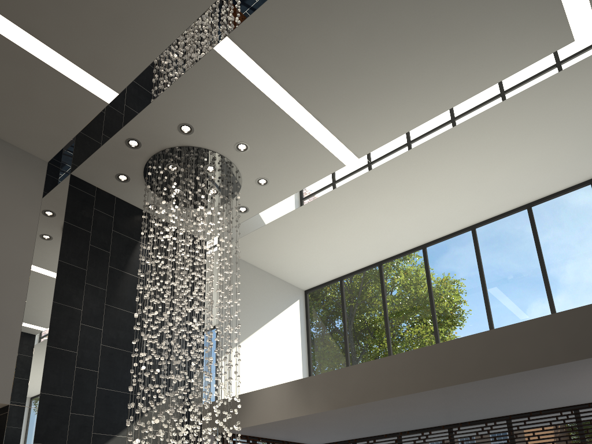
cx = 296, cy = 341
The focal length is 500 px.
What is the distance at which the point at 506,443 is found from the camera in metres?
6.92

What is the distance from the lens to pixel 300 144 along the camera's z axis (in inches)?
245

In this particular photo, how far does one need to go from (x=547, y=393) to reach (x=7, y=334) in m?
6.12

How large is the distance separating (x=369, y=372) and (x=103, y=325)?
343cm

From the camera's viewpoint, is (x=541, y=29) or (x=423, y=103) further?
(x=423, y=103)

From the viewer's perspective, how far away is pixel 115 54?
4943mm

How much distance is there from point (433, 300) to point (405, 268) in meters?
0.86

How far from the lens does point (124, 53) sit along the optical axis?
4934mm

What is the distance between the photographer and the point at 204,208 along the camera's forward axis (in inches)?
234

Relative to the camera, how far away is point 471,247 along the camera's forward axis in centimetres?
806

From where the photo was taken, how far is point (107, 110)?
18.4 ft

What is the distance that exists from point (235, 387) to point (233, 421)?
820 millimetres

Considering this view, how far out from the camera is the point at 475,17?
4716mm

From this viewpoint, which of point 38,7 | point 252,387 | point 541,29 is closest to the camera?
point 38,7

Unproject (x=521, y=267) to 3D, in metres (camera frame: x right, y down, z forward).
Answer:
(3.38, -1.11, 7.45)

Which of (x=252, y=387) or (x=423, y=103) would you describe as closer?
(x=423, y=103)

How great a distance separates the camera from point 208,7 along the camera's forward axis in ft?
14.8

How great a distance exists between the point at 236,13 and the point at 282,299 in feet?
17.8

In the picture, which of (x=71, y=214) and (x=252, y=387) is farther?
(x=252, y=387)

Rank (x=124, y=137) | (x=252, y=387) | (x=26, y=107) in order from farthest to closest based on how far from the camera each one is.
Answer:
(x=252, y=387) > (x=124, y=137) > (x=26, y=107)

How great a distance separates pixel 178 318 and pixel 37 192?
7.95 feet

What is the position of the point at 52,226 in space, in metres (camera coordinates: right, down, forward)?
(-3.02, -1.43, 6.17)

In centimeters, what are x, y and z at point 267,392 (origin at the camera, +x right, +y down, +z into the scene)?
(-39, 71, 697)
